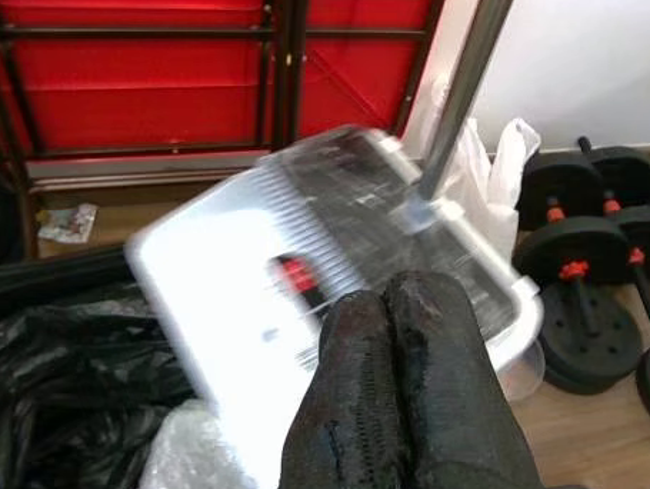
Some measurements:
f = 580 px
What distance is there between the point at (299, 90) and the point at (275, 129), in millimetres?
76 mm

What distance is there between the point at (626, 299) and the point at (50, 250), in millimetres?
1072 mm

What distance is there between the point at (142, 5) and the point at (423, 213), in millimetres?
462 mm

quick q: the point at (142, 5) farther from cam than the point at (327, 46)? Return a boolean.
False

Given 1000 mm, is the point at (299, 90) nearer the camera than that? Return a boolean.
True

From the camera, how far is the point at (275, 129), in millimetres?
864 mm

